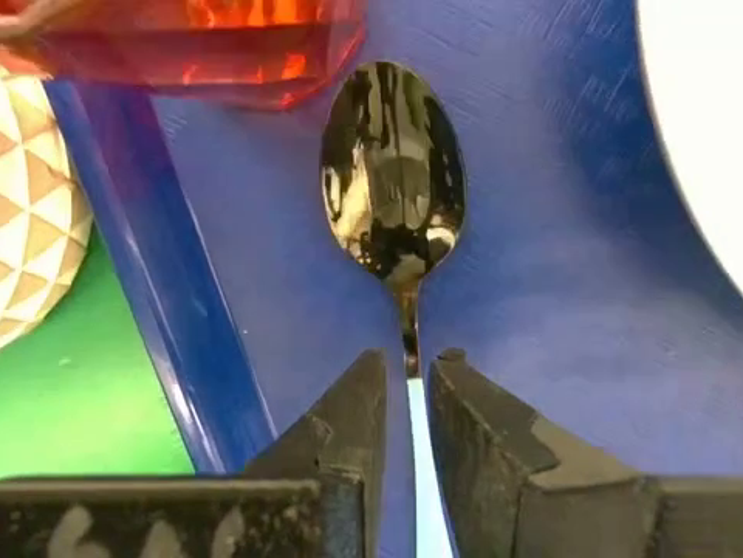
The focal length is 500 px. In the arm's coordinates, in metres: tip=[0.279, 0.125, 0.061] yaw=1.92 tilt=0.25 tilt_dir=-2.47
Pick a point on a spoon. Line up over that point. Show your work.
Spoon: pixel (392, 171)
Where the gripper would land: (405, 324)
Gap right in the image ≈ -0.004 m
Gap up in the image ≈ 0.047 m
Image right, in the arm's axes = (cos(yaw), sin(yaw)) = (cos(1.92), sin(1.92)) = (-0.342, 0.940)
Image up, in the arm's axes = (-sin(yaw), cos(yaw)) = (-0.940, -0.342)
Move = gap right × image right + gap up × image up = -0.004 × (-0.342, 0.940) + 0.047 × (-0.940, -0.342) = (-0.043, -0.020) m
Target = tip + move = (0.279, 0.125) + (-0.043, -0.020) = (0.236, 0.105) m
Distance to move = √((-0.043)² + (-0.020)²) = 0.047 m
Lined up before moving (within 0.02 m)? 0.047 ≥ 0.02, so no
